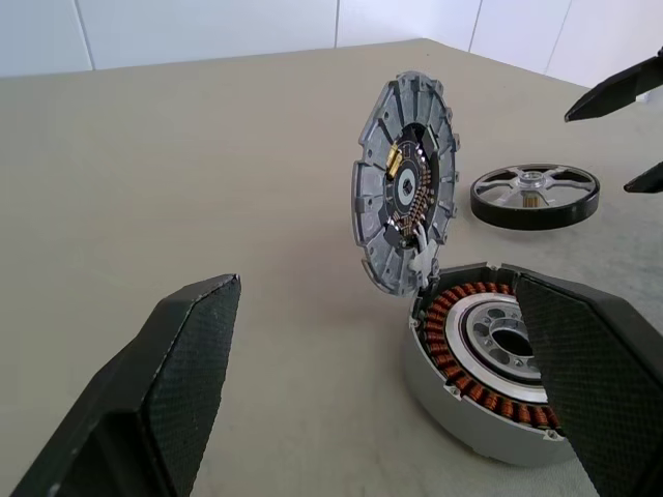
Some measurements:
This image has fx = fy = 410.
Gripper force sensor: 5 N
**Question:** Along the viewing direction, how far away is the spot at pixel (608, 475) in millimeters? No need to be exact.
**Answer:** About 68mm.

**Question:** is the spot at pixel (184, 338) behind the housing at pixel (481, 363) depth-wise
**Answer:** No.

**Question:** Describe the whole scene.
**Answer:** An opened motor with a ring of copper coils sits on a beige tabletop, with a grey metal disc carrying a circuit board standing upright at its edge. Behind it lies a black-rimmed wheel-like part with clear spokes. Dark gripper fingers reach in from the lower corners, and more dark pointed parts show at the right edge.

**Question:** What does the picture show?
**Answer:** It shows a partly disassembled electric motor on a table, seen between the dark textured fingers of a gripper.

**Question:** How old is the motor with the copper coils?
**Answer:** Can't tell from the photo.

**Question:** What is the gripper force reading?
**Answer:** The gripper force reading is 5 N.

